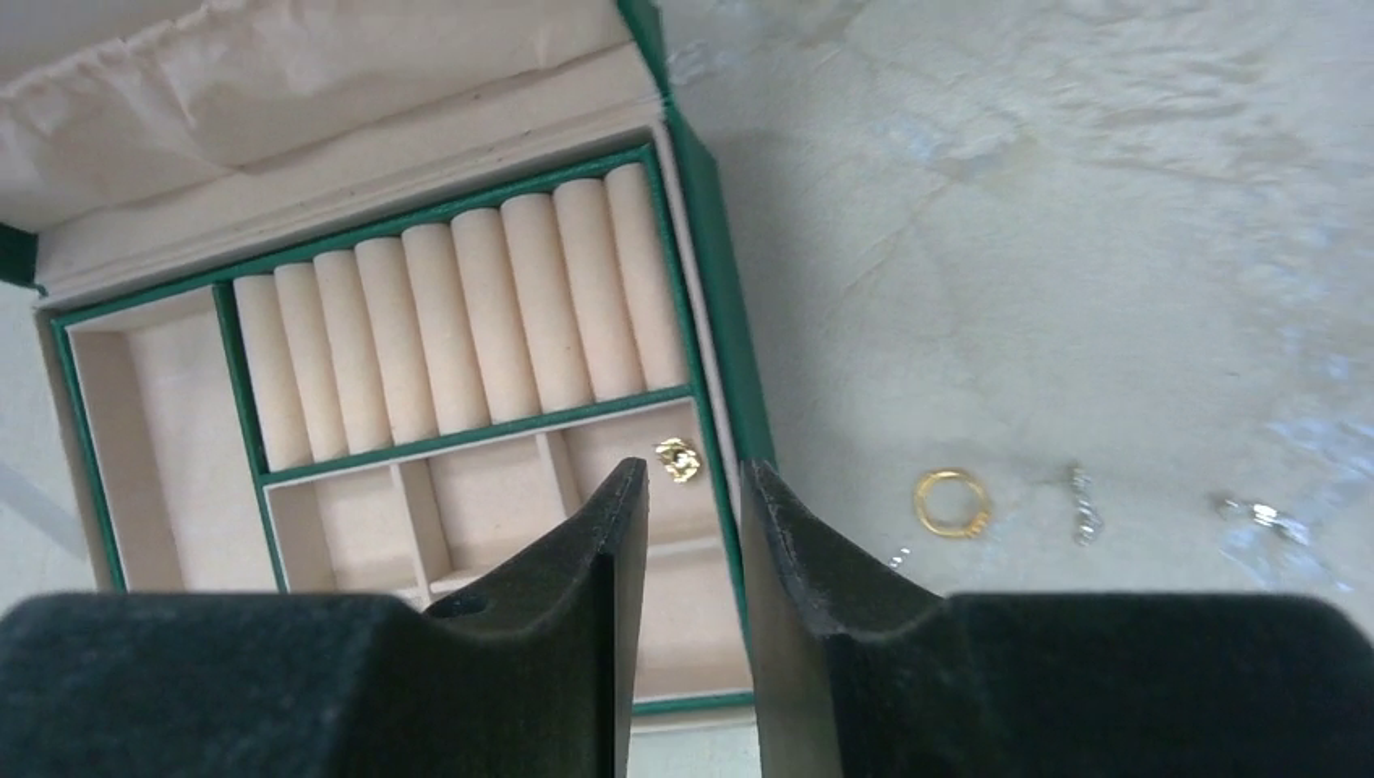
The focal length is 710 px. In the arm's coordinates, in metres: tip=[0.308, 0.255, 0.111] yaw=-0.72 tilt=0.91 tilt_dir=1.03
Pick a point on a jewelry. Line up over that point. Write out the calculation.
Jewelry: pixel (966, 530)
Spot straight below the gripper: (726, 456)
Gap right in the image ≈ 0.069 m
Gap up in the image ≈ -0.029 m
Image right, in the arm's axes = (cos(yaw), sin(yaw)) = (cos(-0.72), sin(-0.72)) = (0.752, -0.659)
Image up, in the arm's axes = (-sin(yaw), cos(yaw)) = (0.659, 0.752)
Move = gap right × image right + gap up × image up = 0.069 × (0.752, -0.659) + (-0.029) × (0.659, 0.752) = (0.033, -0.067) m
Target = tip + move = (0.308, 0.255) + (0.033, -0.067) = (0.341, 0.188) m
Distance to move = √(0.033² + (-0.067)²) = 0.075 m
Lined up already (within 0.02 m)? 0.075 ≥ 0.02, so no
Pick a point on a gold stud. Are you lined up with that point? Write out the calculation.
Gold stud: pixel (679, 457)
Spot straight below the gripper: (726, 456)
Gap right in the image ≈ -0.017 m
Gap up in the image ≈ -0.002 m
Image right, in the arm's axes = (cos(yaw), sin(yaw)) = (cos(-0.72), sin(-0.72)) = (0.752, -0.659)
Image up, in the arm's axes = (-sin(yaw), cos(yaw)) = (0.659, 0.752)
Move = gap right × image right + gap up × image up = -0.017 × (0.752, -0.659) + (-0.002) × (0.659, 0.752) = (-0.014, 0.010) m
Target = tip + move = (0.308, 0.255) + (-0.014, 0.010) = (0.294, 0.265) m
Distance to move = √((-0.014)² + 0.010²) = 0.017 m
Lined up (within 0.02 m)? 0.017 < 0.02, so yes
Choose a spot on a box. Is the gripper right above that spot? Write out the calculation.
Box: pixel (221, 509)
Spot straight below the gripper: (726, 456)
Gap right in the image ≈ -0.184 m
Gap up in the image ≈ -0.023 m
Image right, in the arm's axes = (cos(yaw), sin(yaw)) = (cos(-0.72), sin(-0.72)) = (0.752, -0.659)
Image up, in the arm's axes = (-sin(yaw), cos(yaw)) = (0.659, 0.752)
Move = gap right × image right + gap up × image up = -0.184 × (0.752, -0.659) + (-0.023) × (0.659, 0.752) = (-0.154, 0.104) m
Target = tip + move = (0.308, 0.255) + (-0.154, 0.104) = (0.154, 0.359) m
Distance to move = √((-0.154)² + 0.104²) = 0.186 m
Lined up (within 0.02 m)? 0.186 ≥ 0.02, so no
